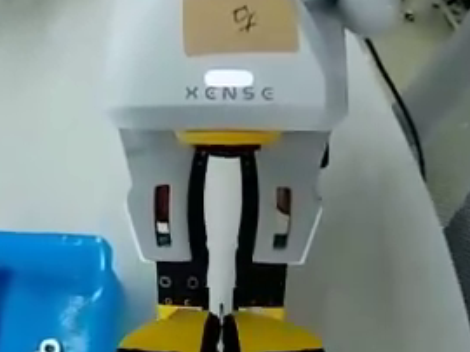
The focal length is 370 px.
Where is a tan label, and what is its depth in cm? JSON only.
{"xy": [223, 21], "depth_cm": 7.8}
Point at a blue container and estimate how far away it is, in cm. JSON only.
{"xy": [14, 291], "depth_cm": 22.6}
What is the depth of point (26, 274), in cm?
23.4
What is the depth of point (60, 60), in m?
0.419
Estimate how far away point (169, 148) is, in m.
0.142
